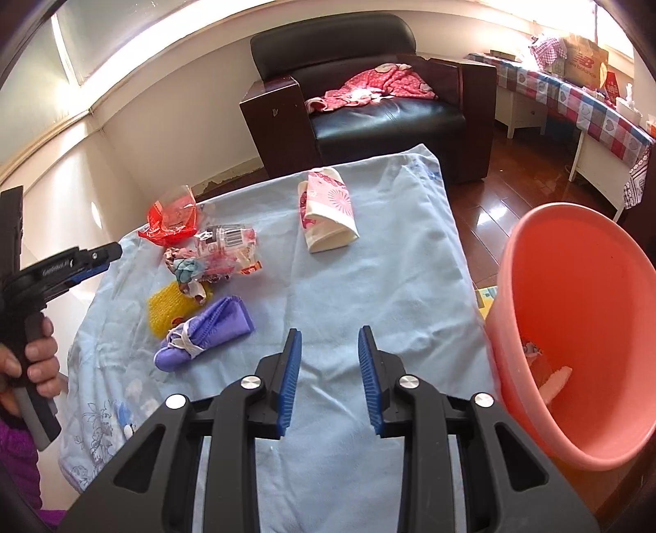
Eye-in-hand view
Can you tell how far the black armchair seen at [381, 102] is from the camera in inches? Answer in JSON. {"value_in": 31.7}
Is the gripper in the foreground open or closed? It is open.
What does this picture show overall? A robotic gripper faces a cloth-covered table holding wrappers, a crumpled cup and other small items, with a bin beside it and a dark armchair behind.
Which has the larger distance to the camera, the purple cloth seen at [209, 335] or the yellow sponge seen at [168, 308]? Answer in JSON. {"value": "yellow sponge"}
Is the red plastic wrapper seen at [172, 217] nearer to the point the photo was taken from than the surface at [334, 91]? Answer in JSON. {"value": true}
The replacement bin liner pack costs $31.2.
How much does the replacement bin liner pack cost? The replacement bin liner pack costs $31.2.
